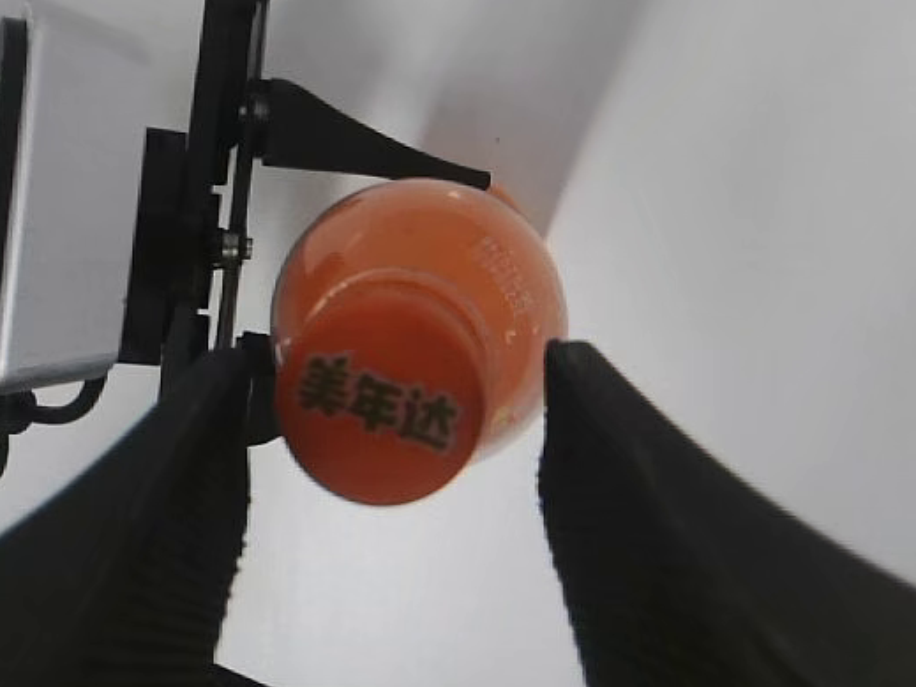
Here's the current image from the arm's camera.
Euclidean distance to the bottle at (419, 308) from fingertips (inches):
0.6
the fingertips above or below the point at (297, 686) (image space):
above
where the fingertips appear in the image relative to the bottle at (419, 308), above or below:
below
